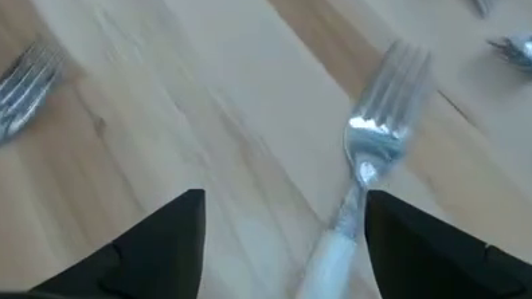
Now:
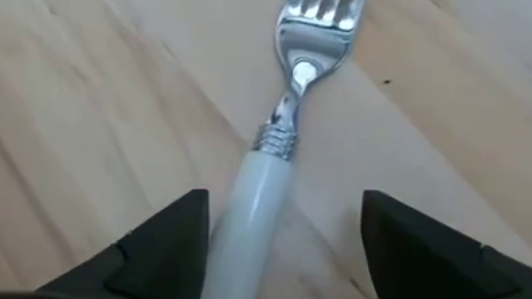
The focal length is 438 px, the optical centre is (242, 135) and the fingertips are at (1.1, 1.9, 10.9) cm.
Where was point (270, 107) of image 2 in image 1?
[340, 195]
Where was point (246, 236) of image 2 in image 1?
[321, 296]
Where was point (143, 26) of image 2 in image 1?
[246, 124]
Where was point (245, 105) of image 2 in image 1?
[321, 192]
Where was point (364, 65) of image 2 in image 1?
[413, 167]
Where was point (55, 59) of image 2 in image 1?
[181, 145]
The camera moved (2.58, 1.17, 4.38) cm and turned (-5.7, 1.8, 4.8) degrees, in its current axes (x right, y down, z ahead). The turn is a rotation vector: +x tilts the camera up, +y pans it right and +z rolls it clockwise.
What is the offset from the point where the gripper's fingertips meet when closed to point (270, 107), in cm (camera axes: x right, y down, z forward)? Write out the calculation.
Match in image 1: (340, 195)
Lens distortion: small
With the camera's turn undone = (340, 195) rotated by (5.7, -1.8, -4.8) degrees = (328, 143)
Parallax in x = 328 - 270 = 58 px
Pixels from centre = 328 - 242 = 86 px
Depth = (focal length * move right - pixels from centre * move ahead) / parallax = (438 * 2.58 - 86 * 4.38) / 58 = (1130.04 - 376.68) / 58 = 753.36 / 58 = 13.0 cm
Right of the camera = (x - centre x) * depth / focal length = (270 - 242) * 13.0 / 438 = 0.8 cm
Down from the camera = (y - centre y) * depth / focal length = (107 - 135) * 13.0 / 438 = -0.8 cm
From the fingertips = (right, down, depth) - fingertips = (0.8, -0.8, 13.0) - (1.1, 1.9, 10.9) = (-0.3, -2.7, 2.1) cm
If I closed now, would that point be between the fingertips? no
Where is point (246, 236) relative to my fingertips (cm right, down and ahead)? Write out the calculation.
Match in image 1: (321, 296)
Lens distortion: small
With the camera's turn undone = (321, 296) rotated by (5.7, -1.8, -4.8) degrees = (316, 241)
Parallax in x = 316 - 246 = 70 px
Pixels from centre = 316 - 242 = 74 px
Depth = (focal length * move right - pixels from centre * move ahead) / parallax = (438 * 2.58 - 74 * 4.38) / 70 = (1130.04 - 324.12) / 70 = 805.92 / 70 = 11.5 cm
Right of the camera = (x - centre x) * depth / focal length = (246 - 242) * 11.5 / 438 = 0.1 cm
Down from the camera = (y - centre y) * depth / focal length = (236 - 135) * 11.5 / 438 = 2.7 cm
From the fingertips = (right, down, depth) - fingertips = (0.1, 2.7, 11.5) - (1.1, 1.9, 10.9) = (-1.0, 0.8, 0.6) cm
If I closed now, would that point be between the fingertips? yes
